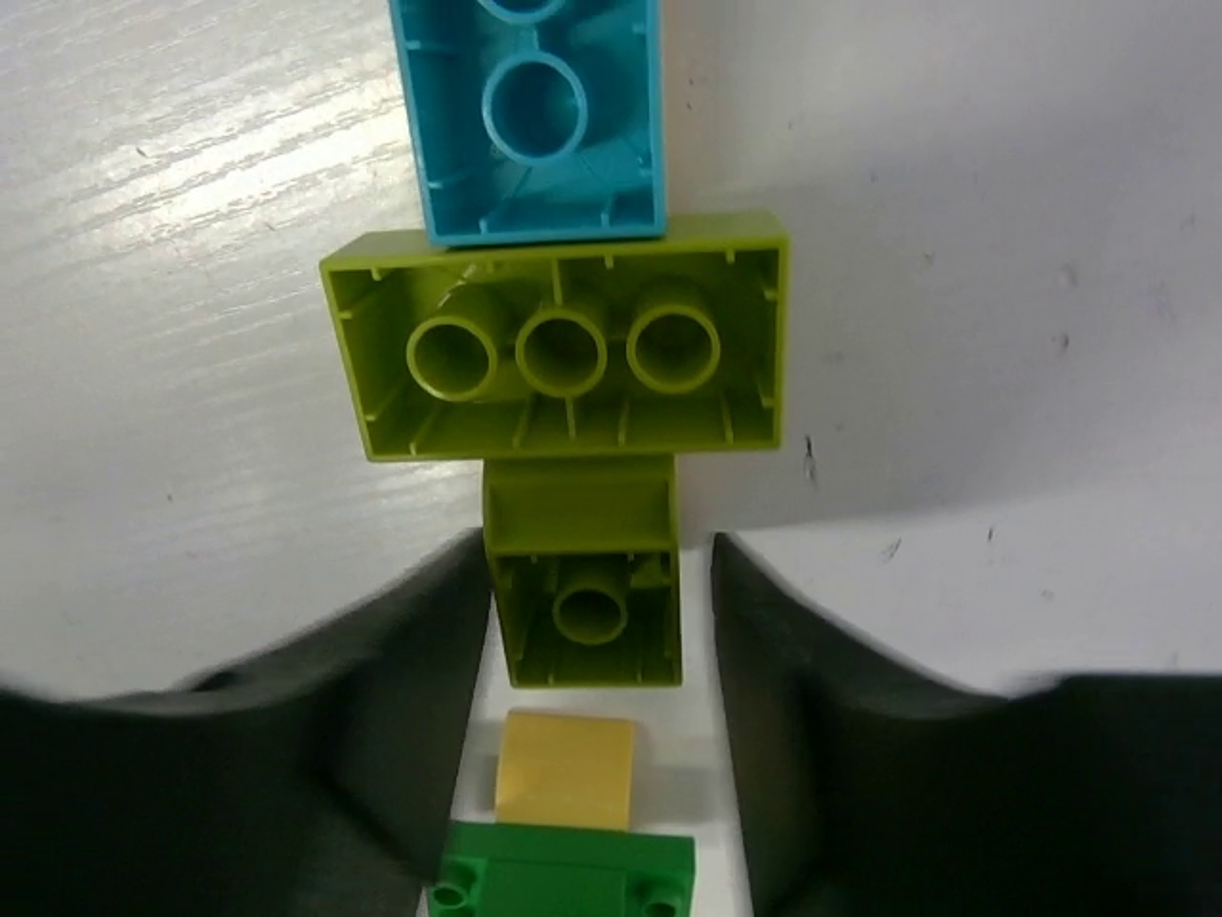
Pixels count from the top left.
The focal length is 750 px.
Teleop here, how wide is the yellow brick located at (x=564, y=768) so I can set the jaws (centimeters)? 3.3 cm.
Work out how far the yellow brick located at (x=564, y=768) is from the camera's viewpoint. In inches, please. 7.2 in.
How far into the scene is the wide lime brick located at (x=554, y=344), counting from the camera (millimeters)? 114 mm.
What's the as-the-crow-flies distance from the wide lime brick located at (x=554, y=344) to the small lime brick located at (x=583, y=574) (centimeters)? 4.1 cm.
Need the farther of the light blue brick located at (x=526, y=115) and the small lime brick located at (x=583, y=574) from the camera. The small lime brick.
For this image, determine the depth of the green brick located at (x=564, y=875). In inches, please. 6.7 in.
